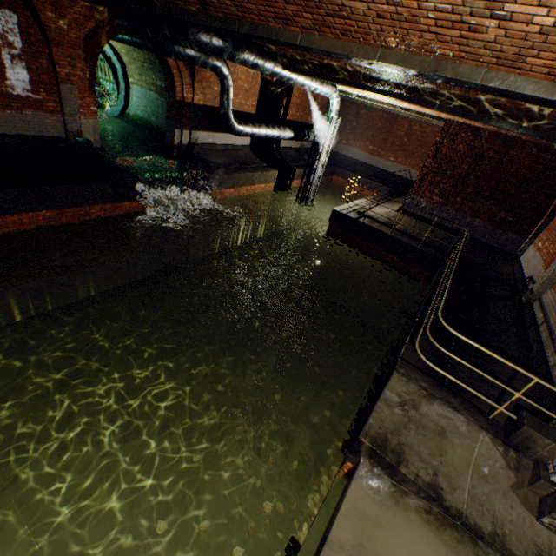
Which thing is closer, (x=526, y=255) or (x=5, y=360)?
(x=5, y=360)

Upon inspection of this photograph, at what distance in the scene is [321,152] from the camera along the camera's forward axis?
1426 centimetres

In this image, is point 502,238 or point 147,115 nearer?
point 502,238

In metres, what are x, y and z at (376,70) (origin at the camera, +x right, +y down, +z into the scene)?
(2.44, -5.14, 6.89)

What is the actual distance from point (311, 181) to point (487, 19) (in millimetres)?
13276

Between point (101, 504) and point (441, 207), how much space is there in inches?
602

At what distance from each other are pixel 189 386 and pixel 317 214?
1809 centimetres

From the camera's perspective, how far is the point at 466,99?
21.1ft

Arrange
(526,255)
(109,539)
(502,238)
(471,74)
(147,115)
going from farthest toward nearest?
(147,115) → (502,238) → (526,255) → (109,539) → (471,74)

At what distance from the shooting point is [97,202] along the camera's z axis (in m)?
8.90

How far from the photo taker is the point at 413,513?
3617 millimetres

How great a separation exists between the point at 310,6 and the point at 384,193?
648 inches

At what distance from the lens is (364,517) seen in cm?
355

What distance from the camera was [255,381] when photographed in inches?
412

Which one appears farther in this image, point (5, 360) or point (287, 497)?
point (5, 360)

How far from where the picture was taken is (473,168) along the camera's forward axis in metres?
11.1

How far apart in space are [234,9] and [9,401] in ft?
35.0

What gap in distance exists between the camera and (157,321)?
11.3 meters

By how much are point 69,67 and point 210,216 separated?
6.82m

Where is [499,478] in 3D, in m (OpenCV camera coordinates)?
(3.13, 2.82, 3.92)

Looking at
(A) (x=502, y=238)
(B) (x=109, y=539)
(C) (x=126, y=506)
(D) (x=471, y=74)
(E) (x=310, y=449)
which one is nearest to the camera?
(D) (x=471, y=74)

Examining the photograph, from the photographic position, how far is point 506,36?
250 cm

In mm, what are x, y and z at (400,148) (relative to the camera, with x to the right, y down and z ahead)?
(9279, -9804, 20984)
